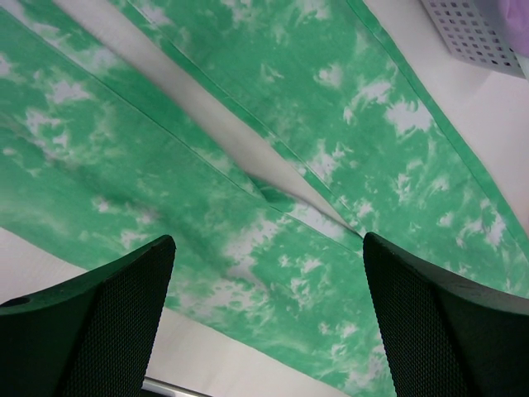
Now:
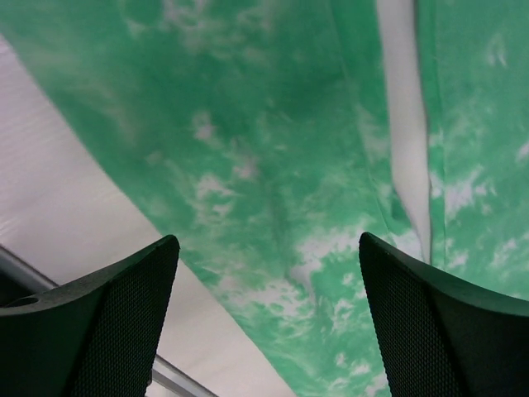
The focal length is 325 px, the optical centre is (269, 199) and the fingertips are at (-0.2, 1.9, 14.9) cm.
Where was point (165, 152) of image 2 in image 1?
[90, 229]
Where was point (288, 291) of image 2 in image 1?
[233, 287]
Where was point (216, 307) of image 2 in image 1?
[192, 324]
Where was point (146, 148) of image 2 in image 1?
[77, 232]
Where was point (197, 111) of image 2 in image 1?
[93, 197]
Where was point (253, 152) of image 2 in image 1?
[148, 204]
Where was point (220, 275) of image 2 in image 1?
[177, 296]
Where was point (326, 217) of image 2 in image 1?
[230, 223]
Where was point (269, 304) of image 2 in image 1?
[229, 304]
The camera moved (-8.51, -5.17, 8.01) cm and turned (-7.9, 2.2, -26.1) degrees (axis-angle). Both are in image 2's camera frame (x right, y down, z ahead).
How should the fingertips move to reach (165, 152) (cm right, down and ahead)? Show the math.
Match in image 1: (90, 229)
Lens distortion: small
Corrected for the turn = (90, 229) rotated by (7.9, -2.2, 26.1) degrees = (87, 98)
Disparity in x = 87 − 165 = -78 px
Pixels from centre = 87 − 269 = -182 px
Depth = (focal length × move right − pixels from centre × move ahead) / disparity = (325 × (-8.51) − (-182) × 8.01) / (-78) = (-2765.75 − (-1457.82)) / (-78) = -1307.93 / (-78) = 16.8 cm
Right of the camera = (x − centre x) × depth / focal length = (165 − 269) × 16.8 / 325 = -5.4 cm
Down from the camera = (y − centre y) × depth / focal length = (152 − 199) × 16.8 / 325 = -2.4 cm
From the fingertips = (right, down, depth) − fingertips = (-5.4, -2.4, 16.8) − (-0.2, 1.9, 14.9) = (-5.2, -4.3, 1.9) cm
Between the fingers? no
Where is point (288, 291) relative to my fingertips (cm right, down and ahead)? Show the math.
Match in image 1: (233, 287)
Lens distortion: small
Corrected for the turn = (233, 287) rotated by (7.9, -2.2, 26.1) degrees = (197, 215)
Disparity in x = 197 − 288 = -91 px
Pixels from centre = 197 − 269 = -72 px
Depth = (focal length × move right − pixels from centre × move ahead) / disparity = (325 × (-8.51) − (-72) × 8.01) / (-91) = (-2765.75 − (-576.72)) / (-91) = -2189.03 / (-91) = 24.1 cm
Right of the camera = (x − centre x) × depth / focal length = (288 − 269) × 24.1 / 325 = 1.4 cm
Down from the camera = (y − centre y) × depth / focal length = (291 − 199) × 24.1 / 325 = 6.8 cm
From the fingertips = (right, down, depth) − fingertips = (1.4, 6.8, 24.1) − (-0.2, 1.9, 14.9) = (1.6, 4.9, 9.2) cm
Between the fingers? no
